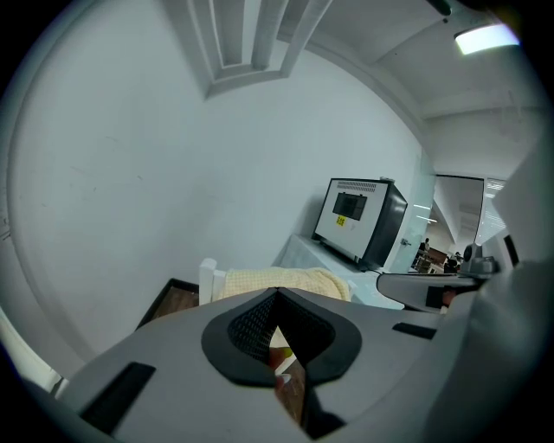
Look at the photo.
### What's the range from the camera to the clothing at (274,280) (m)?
0.229 m.

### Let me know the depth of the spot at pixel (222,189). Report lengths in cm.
86.7 cm.

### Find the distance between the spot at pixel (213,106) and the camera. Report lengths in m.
0.710 m.

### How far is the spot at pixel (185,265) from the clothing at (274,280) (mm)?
1049 mm.

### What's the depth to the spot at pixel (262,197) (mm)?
939 mm.

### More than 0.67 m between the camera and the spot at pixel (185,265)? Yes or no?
Yes.

